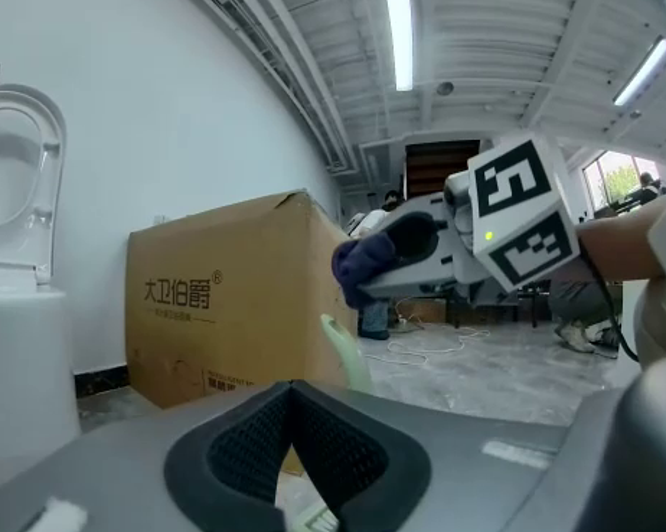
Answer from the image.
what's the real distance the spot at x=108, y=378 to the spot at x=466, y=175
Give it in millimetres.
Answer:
1143 millimetres
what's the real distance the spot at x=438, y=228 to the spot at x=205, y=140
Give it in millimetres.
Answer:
1389 millimetres
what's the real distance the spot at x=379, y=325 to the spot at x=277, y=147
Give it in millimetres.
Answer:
1877 millimetres
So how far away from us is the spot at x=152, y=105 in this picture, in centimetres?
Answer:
68.4 centimetres
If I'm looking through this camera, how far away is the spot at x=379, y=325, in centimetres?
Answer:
178.0 centimetres
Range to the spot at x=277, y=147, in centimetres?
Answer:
192.6 centimetres
